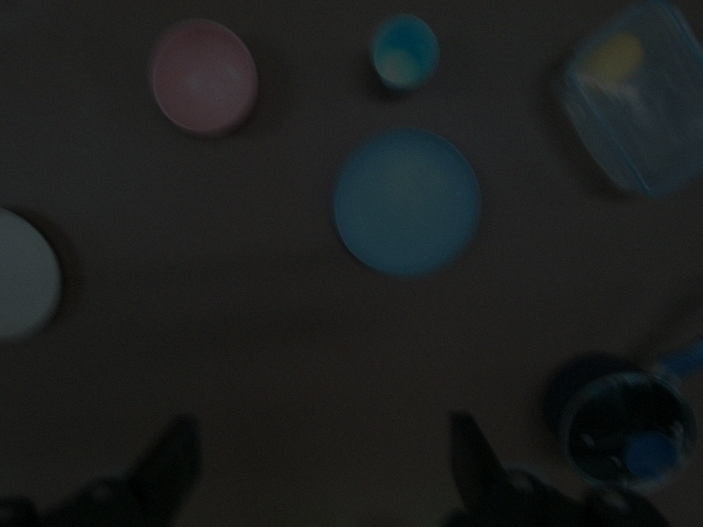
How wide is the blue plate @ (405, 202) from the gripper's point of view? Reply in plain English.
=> Probably around 20.2 centimetres.
